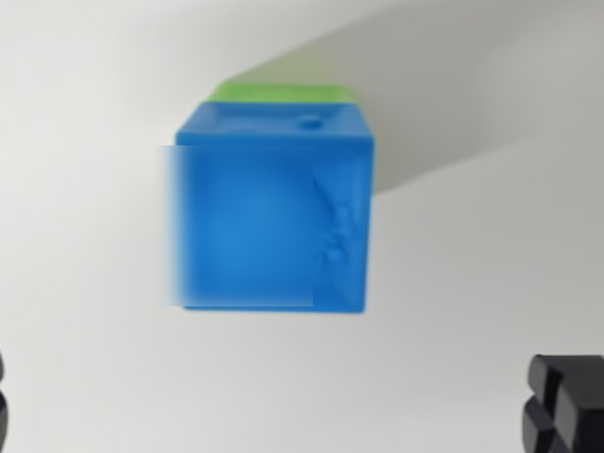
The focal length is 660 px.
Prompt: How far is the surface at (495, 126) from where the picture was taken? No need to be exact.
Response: I'd say 28 cm.

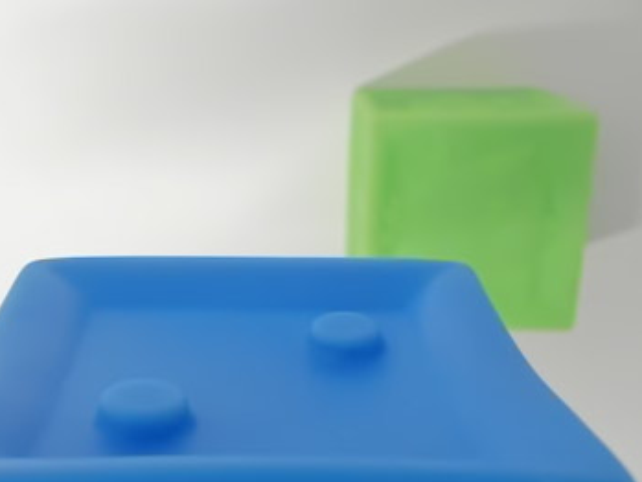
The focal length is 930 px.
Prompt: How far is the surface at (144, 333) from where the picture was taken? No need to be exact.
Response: I'd say 10 cm.

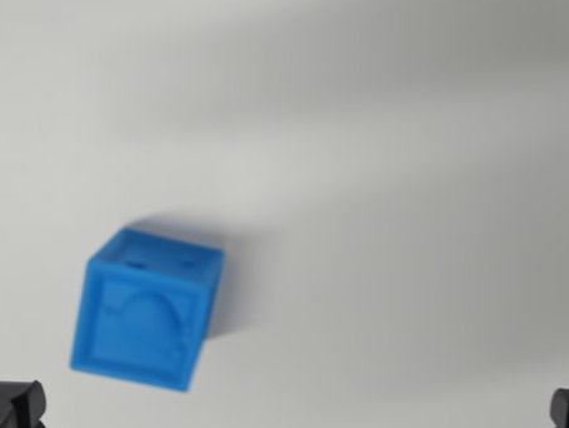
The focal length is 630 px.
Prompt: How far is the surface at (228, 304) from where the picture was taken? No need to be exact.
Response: I'd say 33 cm.

